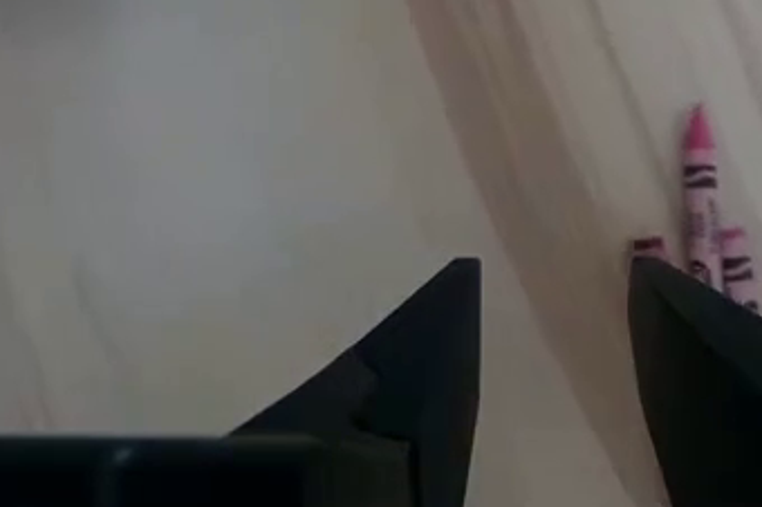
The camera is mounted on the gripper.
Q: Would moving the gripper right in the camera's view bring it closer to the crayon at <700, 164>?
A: Yes.
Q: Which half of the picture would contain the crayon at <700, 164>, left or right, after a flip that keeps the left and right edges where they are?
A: Right.
